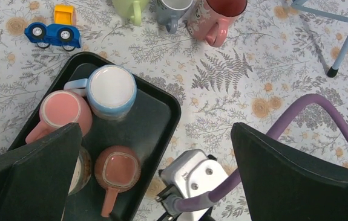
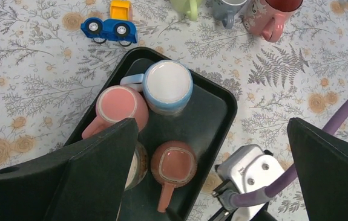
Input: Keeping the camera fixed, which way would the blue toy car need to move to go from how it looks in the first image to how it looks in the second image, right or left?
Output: right
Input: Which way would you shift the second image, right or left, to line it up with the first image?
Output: left
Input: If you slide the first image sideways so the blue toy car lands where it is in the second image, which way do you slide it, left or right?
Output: right
